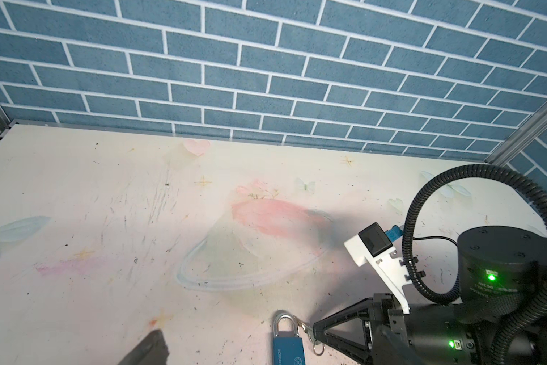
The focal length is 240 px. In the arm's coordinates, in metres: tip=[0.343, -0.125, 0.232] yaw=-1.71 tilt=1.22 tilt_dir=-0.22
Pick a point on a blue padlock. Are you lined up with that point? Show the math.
Blue padlock: pixel (289, 355)
Spot straight below the gripper: below the picture
Error right in the picture: about 0.077 m
Error up in the picture: about 0.041 m
Picture right, in the arm's axes = (cos(yaw), sin(yaw)) = (cos(-1.71), sin(-1.71)) = (-0.139, -0.990)
Picture up, in the arm's axes = (-sin(yaw), cos(yaw)) = (0.990, -0.139)
Move = error right * picture right + error up * picture up = 0.077 * (-0.139, -0.990) + 0.041 * (0.990, -0.139) = (0.030, -0.082) m
Target = tip + move = (0.343, -0.125) + (0.030, -0.082) = (0.373, -0.207) m
Length of the move = sqrt(0.030^2 + (-0.082)^2) = 0.087 m
Lined up (within 0.02 m)? 0.087 >= 0.02, so no
